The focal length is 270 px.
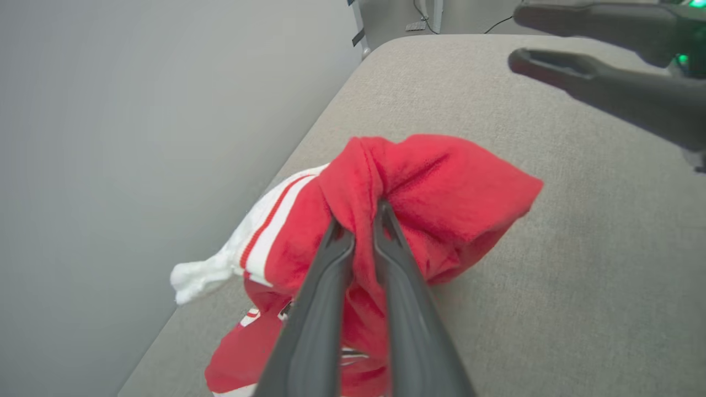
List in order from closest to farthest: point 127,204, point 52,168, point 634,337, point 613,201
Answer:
point 634,337 < point 613,201 < point 52,168 < point 127,204

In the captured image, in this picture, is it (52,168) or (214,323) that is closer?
(214,323)

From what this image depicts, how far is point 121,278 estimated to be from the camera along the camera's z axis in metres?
0.427

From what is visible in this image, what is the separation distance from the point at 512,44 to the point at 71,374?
0.874 metres

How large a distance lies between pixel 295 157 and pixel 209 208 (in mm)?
223

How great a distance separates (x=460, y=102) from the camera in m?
0.399

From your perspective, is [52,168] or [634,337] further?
[52,168]

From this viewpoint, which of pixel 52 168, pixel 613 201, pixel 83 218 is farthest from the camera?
pixel 83 218

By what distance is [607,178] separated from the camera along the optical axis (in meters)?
0.278

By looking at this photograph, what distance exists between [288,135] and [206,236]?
0.886 ft

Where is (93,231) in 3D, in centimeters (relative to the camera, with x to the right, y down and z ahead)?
(-37.9, 6.2, 37.9)

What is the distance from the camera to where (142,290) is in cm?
45.8

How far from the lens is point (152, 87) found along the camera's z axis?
372 millimetres

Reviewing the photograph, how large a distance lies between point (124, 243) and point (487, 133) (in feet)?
1.860

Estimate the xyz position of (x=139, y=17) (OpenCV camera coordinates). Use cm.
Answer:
(-27.2, -22.1, 33.1)

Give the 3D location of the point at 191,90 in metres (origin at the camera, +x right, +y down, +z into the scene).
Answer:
(-0.252, -0.155, 0.414)

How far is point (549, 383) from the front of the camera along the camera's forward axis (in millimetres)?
190

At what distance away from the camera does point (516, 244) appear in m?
0.254

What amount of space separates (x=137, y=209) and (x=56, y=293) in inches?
6.19

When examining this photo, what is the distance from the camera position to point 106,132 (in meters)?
0.349

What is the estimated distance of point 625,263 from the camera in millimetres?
229

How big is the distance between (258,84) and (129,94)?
206 mm
